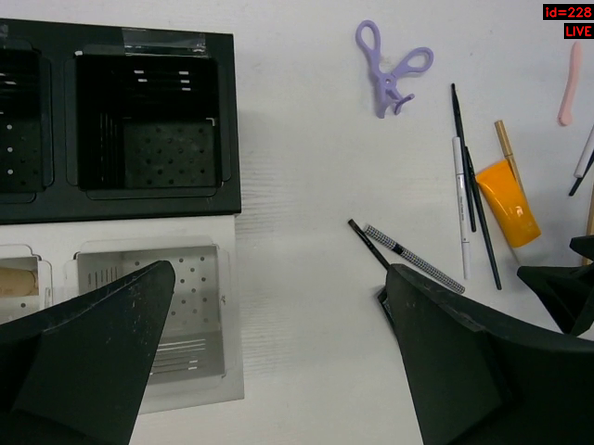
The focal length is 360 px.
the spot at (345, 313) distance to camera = 0.35 m.
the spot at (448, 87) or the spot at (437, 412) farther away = The spot at (448, 87).
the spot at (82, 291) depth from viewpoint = 0.19 m.
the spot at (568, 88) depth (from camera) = 0.42 m.
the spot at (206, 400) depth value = 0.20 m.
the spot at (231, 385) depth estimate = 0.20 m.
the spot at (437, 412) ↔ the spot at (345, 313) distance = 0.26 m.
